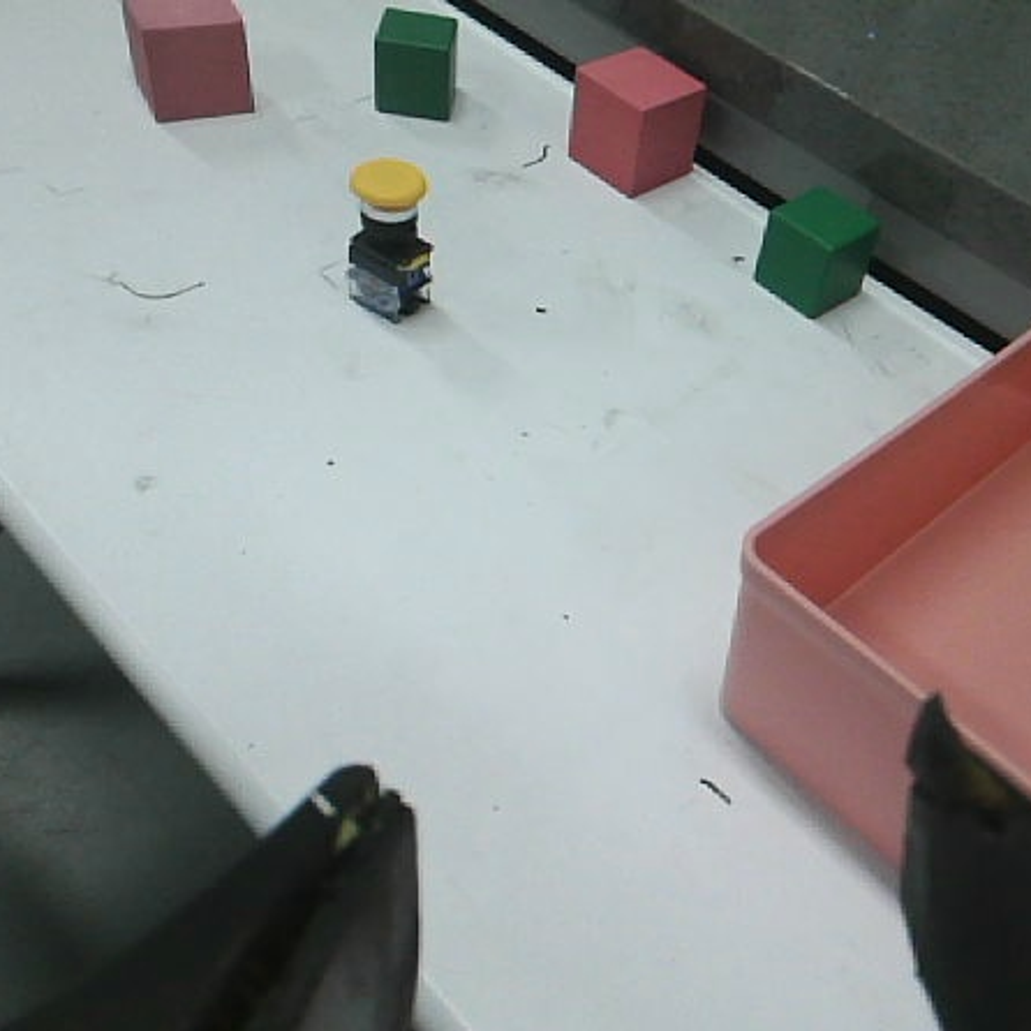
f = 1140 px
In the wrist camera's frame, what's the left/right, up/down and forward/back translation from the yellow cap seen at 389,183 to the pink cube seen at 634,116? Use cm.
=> 12.2 right, 7.7 up, 12.3 forward
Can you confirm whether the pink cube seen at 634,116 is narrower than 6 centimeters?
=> no
